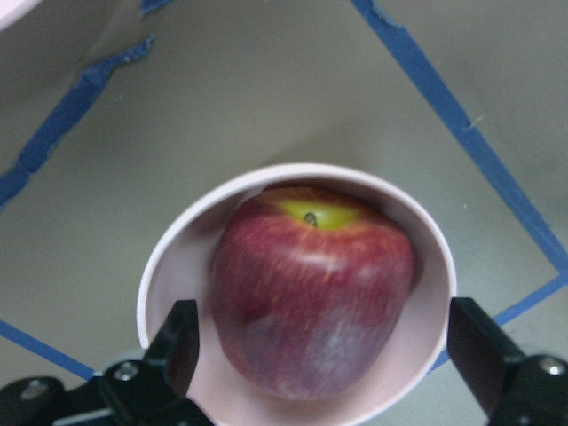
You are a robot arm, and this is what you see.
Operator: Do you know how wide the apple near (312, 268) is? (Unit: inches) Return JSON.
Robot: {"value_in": 3.0}
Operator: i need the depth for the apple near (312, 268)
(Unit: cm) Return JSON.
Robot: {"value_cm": 14.4}
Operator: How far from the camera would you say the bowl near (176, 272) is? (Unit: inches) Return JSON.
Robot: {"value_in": 6.8}
